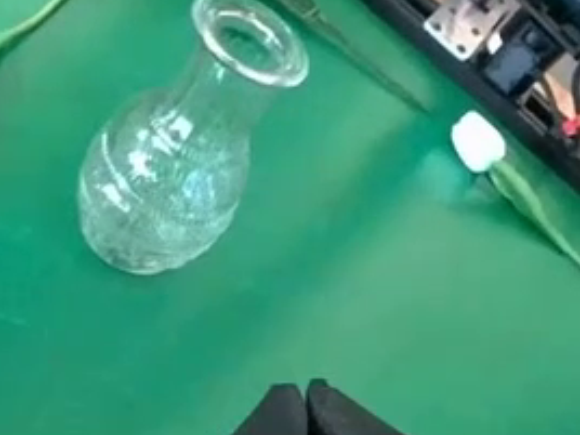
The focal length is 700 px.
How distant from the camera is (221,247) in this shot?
38.9 cm

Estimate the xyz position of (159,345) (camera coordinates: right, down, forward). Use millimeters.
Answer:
(-63, 61, 329)

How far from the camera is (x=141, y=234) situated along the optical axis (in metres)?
0.32

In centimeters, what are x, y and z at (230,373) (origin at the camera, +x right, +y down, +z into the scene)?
(-3.0, 7.7, 34.0)

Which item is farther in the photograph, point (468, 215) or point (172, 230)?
point (468, 215)

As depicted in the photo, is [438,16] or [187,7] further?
[438,16]

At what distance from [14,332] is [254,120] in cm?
13.8

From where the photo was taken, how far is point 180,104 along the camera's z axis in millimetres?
292

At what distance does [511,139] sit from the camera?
2.150ft

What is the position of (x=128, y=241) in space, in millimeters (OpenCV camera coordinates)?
(-76, 11, 324)

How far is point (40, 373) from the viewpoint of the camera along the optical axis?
0.29m

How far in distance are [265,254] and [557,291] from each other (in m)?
0.26

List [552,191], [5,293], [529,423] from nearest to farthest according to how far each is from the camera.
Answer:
[5,293], [529,423], [552,191]

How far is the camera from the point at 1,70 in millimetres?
383

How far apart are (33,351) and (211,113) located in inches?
5.00

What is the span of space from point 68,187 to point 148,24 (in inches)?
6.40

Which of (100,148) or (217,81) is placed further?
(100,148)

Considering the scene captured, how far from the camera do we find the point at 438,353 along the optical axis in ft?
1.42

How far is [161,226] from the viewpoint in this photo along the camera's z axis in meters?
0.31

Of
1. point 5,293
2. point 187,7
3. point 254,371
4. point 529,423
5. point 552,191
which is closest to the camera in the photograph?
point 5,293

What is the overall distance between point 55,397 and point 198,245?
3.78 inches

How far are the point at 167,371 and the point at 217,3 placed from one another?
0.534 feet

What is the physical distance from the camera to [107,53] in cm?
43.7
